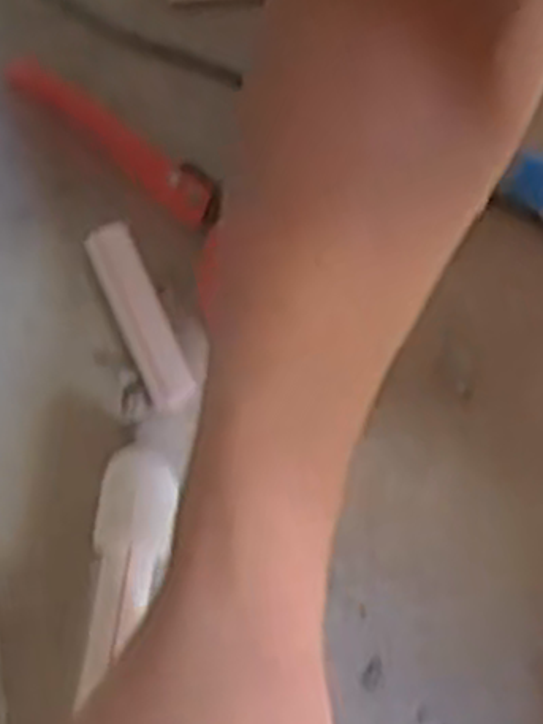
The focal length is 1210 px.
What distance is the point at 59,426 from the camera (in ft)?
1.722

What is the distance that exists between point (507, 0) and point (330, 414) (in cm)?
13.0

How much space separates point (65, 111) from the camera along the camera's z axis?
56.1 centimetres

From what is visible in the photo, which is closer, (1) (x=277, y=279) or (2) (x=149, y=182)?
(1) (x=277, y=279)

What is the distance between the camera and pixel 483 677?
50.0 cm

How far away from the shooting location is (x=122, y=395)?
1.727 ft

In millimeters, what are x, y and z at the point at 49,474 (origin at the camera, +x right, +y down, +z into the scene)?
(-95, 48, 516)

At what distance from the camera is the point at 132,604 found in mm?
463

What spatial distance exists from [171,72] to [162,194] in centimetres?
6.8

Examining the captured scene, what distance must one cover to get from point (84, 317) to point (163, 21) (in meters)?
0.162

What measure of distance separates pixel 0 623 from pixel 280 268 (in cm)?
23.2

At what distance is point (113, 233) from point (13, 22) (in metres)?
0.144

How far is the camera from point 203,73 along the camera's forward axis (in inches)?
22.62

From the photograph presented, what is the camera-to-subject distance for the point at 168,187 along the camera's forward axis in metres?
0.551

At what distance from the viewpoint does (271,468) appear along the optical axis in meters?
0.342

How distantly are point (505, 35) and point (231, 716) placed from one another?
0.205m

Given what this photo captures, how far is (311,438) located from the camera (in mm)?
346

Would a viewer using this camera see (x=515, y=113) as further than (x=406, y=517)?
No

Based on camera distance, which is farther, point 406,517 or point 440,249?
point 406,517

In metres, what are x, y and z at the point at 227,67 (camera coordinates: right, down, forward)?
(-0.021, -0.143, 0.576)

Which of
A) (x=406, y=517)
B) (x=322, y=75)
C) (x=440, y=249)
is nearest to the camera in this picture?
(x=322, y=75)

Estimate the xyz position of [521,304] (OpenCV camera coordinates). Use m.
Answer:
(0.110, -0.026, 0.547)

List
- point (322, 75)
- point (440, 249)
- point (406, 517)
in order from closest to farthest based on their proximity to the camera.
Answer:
1. point (322, 75)
2. point (440, 249)
3. point (406, 517)
